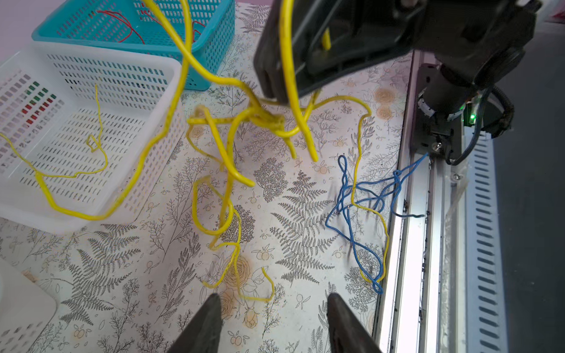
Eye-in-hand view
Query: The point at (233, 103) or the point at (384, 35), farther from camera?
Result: the point at (233, 103)
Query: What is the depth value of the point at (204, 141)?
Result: about 38.4 centimetres
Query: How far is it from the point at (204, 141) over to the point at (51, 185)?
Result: about 27.1 centimetres
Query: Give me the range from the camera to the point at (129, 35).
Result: about 54.0 centimetres
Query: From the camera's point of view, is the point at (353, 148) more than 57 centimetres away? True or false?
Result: false
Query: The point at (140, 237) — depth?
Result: about 30.9 centimetres
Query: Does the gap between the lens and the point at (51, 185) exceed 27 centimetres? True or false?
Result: true
